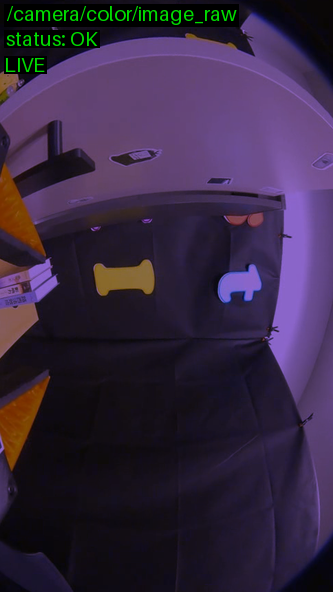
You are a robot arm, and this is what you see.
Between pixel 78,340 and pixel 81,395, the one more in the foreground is pixel 81,395.
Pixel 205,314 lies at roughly 107 centimetres from the camera.
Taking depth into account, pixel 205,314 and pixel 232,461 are 67 centimetres apart.
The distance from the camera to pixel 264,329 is 114 centimetres.
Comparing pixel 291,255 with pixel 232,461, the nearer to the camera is pixel 232,461.
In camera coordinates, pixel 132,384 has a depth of 90 centimetres.
